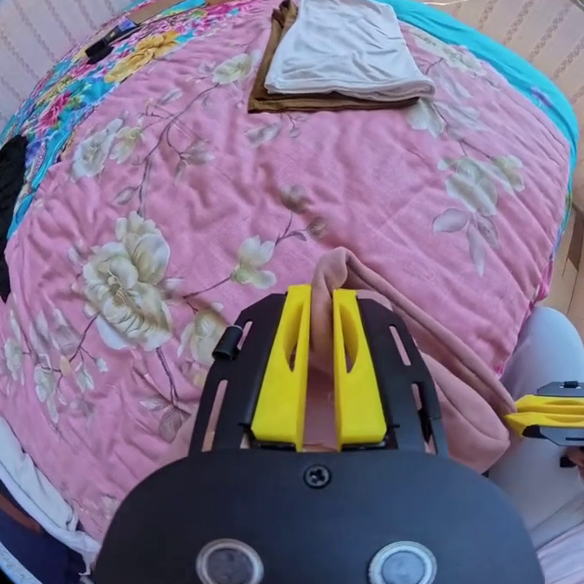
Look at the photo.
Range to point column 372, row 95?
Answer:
27.4 centimetres
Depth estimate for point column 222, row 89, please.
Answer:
30.8 centimetres
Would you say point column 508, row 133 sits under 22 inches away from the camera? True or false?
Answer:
true
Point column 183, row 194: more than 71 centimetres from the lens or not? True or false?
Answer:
false
